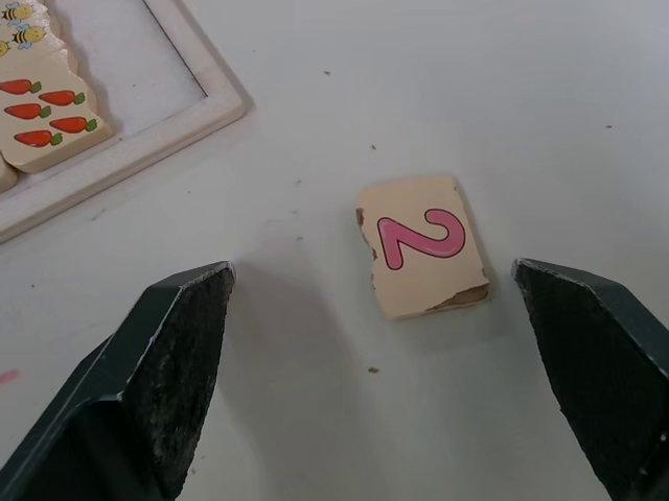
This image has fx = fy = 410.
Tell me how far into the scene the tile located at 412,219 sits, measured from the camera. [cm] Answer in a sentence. In this image, the depth of the tile located at 412,219 is roughly 10.4 centimetres.
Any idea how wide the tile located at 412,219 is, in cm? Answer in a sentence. In reality, the tile located at 412,219 is 2.5 centimetres wide.
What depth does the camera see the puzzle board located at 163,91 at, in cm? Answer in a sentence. From the look of it, the puzzle board located at 163,91 is 12.5 centimetres from the camera.
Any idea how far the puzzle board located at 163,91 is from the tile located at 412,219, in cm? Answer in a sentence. The 3D distance between the puzzle board located at 163,91 and the tile located at 412,219 comes to 8.6 centimetres.
